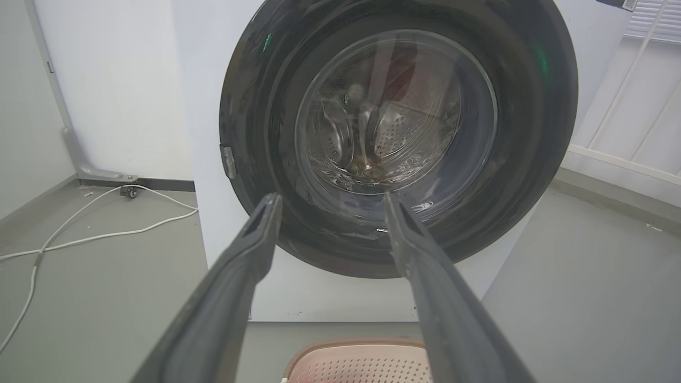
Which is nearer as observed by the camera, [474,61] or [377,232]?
[474,61]

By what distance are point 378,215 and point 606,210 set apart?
1.469m

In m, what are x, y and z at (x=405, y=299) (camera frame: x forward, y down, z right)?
(0.599, 0.245, 0.147)

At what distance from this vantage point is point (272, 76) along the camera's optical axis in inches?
12.75

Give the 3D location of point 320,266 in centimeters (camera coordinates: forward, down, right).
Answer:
(48.0, 13.5, -3.6)

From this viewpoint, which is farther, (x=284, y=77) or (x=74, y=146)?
(x=74, y=146)

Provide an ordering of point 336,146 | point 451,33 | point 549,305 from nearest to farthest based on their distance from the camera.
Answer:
1. point 451,33
2. point 336,146
3. point 549,305

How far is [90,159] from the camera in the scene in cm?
99.6

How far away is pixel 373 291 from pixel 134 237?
80.0 cm

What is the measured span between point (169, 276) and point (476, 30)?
88.7 centimetres

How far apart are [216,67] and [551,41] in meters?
0.415

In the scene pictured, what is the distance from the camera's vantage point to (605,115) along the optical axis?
130.2 cm

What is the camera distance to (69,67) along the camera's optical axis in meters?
0.811

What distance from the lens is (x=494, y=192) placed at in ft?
1.387

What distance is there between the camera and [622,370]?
58.3cm

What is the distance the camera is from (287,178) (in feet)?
1.345

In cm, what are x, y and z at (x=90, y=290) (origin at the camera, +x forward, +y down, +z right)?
(66.1, 26.1, -65.2)

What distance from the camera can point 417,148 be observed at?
0.466 m

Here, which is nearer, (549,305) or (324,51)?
(324,51)

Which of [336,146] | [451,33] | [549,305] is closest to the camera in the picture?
[451,33]

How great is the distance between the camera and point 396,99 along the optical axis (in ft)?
1.368

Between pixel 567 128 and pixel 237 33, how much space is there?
45.5 cm

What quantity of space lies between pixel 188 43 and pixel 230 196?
0.738ft
